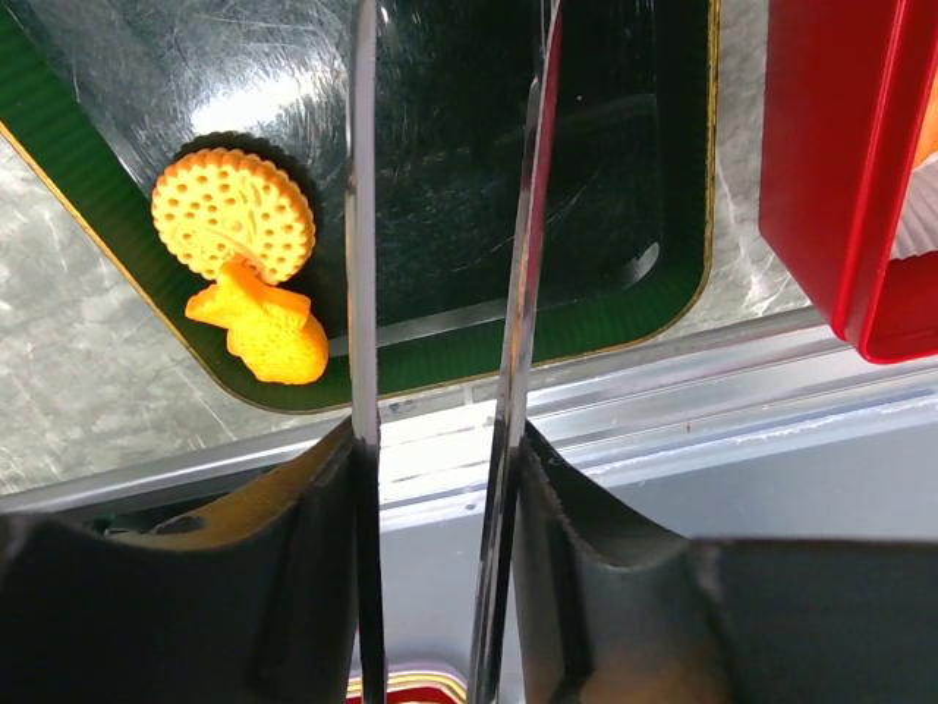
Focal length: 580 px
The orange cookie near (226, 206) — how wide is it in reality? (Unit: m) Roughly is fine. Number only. 0.05
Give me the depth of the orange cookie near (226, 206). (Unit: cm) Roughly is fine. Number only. 17
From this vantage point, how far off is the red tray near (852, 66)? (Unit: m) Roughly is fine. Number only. 0.13
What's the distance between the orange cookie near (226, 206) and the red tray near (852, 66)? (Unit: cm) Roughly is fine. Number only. 17
